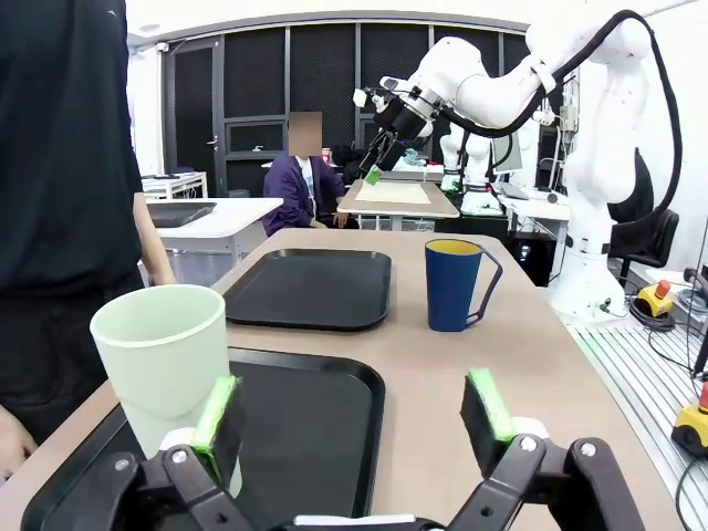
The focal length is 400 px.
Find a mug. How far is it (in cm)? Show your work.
Location: (455, 285)
Edge pixels: (463, 240), (466, 328)
Apparent size = √((466 − 463)² + (328 − 240)²) = 88 px
Real size ≈ 12.3 cm
Distance = focal length × real size ÷ apparent size = 400 × 12.3 ÷ 88 = 55.9 cm
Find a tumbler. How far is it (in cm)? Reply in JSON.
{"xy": [166, 372], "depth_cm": 20.1}
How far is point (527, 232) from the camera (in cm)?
202.9
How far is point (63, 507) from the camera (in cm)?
22.5
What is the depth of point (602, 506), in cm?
6.7
